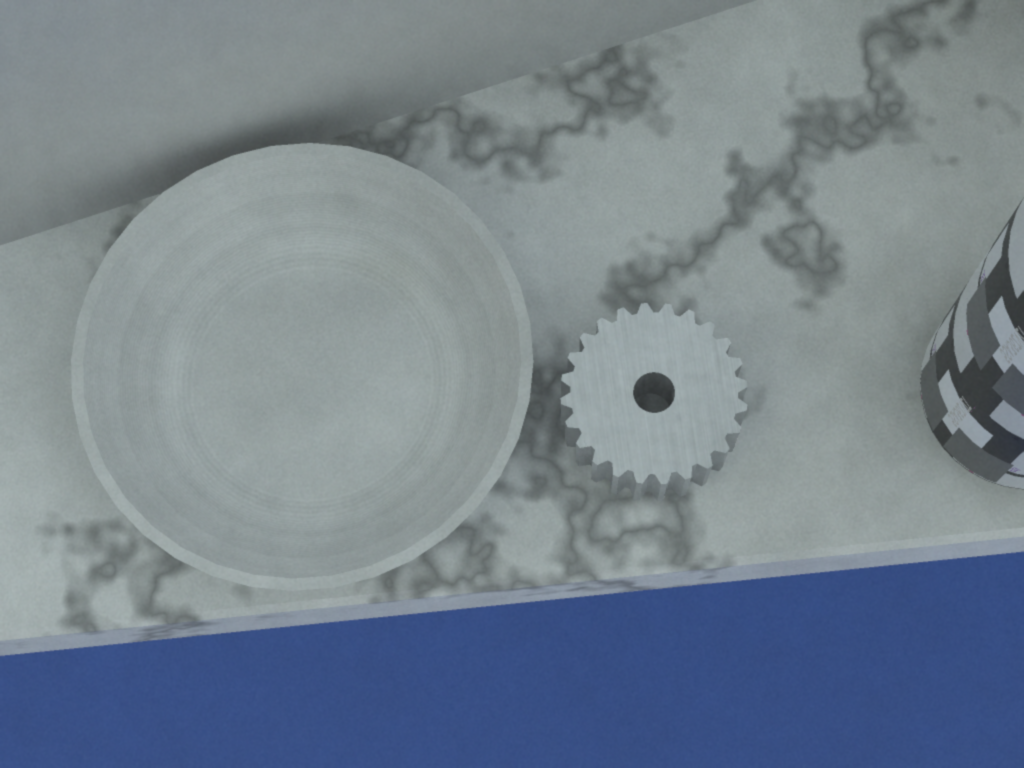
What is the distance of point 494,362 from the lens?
512 mm

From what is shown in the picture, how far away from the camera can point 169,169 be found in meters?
0.529

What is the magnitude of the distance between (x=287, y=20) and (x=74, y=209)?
0.097 meters

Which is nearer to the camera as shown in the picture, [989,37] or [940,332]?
[940,332]

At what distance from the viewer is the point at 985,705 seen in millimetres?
1360

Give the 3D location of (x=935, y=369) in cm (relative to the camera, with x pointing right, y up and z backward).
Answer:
(10.5, 0.4, -49.8)

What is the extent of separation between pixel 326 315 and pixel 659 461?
9.8cm

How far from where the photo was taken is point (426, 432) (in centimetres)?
51.8

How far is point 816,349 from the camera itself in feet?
1.727

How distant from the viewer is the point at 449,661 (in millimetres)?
1376

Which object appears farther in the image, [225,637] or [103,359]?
[225,637]

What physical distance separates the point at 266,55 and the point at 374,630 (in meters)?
0.933

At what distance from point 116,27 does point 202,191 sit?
0.252 feet

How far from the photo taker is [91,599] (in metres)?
0.514

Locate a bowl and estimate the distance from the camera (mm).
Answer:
(301, 366), 524 mm

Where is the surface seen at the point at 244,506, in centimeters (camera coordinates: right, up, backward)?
(-6.8, -3.1, -51.3)

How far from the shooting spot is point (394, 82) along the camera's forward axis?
524 millimetres

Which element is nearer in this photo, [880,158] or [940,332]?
[940,332]
